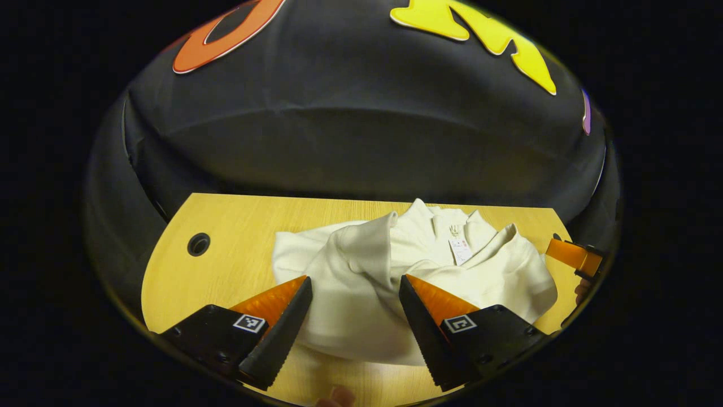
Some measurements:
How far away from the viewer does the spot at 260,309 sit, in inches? That's 3.1 in.
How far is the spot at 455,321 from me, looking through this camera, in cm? Depth: 6.2 cm.
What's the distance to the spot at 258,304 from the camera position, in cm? I'd say 8.3 cm.
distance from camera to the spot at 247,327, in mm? Approximately 53 mm.
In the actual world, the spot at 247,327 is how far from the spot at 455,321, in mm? Roughly 98 mm in a straight line.
